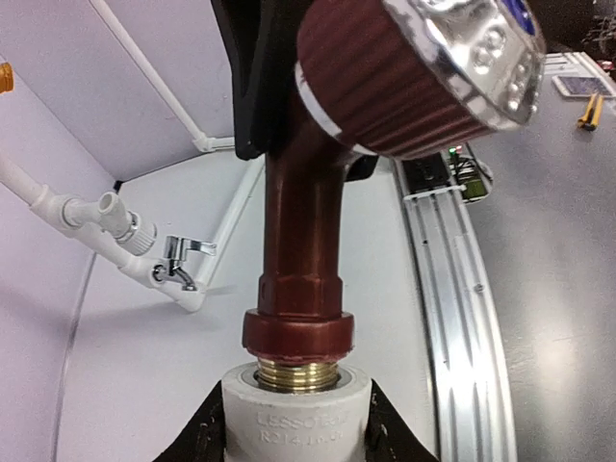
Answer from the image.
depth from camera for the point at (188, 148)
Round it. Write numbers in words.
Seventy-eight centimetres
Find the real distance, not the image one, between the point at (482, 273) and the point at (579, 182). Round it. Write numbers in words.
Twenty-five centimetres
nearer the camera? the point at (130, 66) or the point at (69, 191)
The point at (130, 66)
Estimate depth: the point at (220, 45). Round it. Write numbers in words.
Fifty-six centimetres
